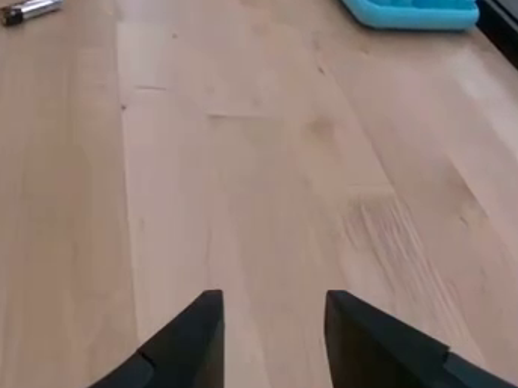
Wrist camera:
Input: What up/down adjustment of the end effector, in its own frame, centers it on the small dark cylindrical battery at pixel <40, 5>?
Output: 7.8 cm up
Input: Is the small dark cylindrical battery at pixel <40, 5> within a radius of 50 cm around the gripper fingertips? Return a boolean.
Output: true
